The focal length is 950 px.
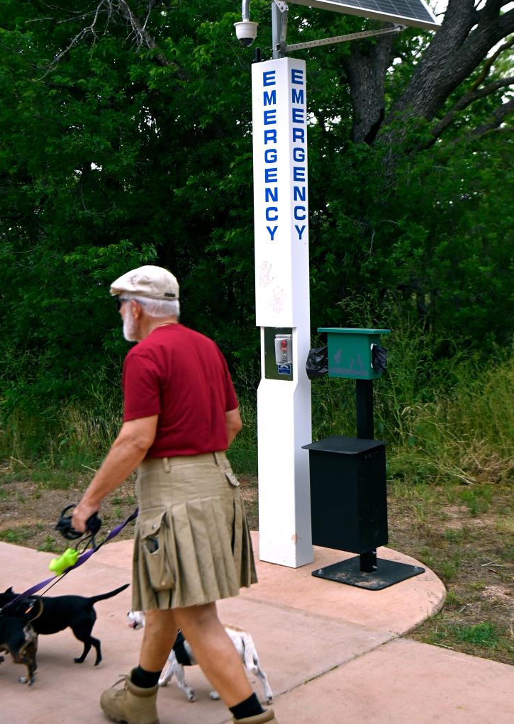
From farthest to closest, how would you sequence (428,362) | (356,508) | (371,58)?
(371,58)
(428,362)
(356,508)

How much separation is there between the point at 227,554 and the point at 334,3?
12.4 feet

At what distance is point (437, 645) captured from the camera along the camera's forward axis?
15.6 ft

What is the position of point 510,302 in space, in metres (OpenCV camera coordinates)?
(2.75, -0.65, 10.31)

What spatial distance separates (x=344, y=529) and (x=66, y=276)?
588 centimetres

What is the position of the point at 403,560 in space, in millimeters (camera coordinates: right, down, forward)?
(926, 1256, 6082)

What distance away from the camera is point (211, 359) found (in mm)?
3674

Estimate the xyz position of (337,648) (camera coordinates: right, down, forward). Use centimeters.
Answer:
(39, 140, 472)

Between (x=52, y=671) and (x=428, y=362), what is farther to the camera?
(x=428, y=362)

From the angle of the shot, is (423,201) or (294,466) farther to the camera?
(423,201)

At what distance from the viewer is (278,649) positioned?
15.5ft

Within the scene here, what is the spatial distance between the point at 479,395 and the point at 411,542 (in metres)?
2.79

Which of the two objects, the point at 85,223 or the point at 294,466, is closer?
the point at 294,466

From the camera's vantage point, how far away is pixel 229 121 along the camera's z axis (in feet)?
33.8

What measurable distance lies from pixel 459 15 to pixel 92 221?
19.3ft

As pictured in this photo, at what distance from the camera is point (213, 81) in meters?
9.92

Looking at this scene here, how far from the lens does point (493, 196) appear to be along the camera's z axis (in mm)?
10607

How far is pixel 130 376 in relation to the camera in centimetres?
345

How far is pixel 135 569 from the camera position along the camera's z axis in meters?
3.52

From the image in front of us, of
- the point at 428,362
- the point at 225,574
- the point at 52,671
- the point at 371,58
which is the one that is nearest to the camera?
the point at 225,574

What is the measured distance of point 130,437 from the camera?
3.39 metres

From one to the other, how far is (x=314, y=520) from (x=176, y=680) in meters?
1.63

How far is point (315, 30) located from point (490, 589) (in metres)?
7.11
